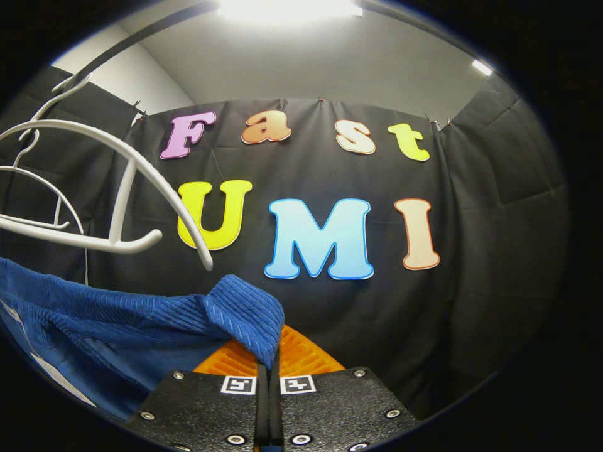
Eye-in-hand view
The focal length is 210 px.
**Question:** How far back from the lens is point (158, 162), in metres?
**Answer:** 0.738

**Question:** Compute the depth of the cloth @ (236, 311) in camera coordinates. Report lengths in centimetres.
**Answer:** 11.3

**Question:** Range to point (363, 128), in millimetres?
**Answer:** 794

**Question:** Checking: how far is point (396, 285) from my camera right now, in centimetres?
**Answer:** 56.8

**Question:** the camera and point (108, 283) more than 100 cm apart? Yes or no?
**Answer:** no

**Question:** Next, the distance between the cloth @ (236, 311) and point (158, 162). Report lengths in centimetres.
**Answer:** 97.9

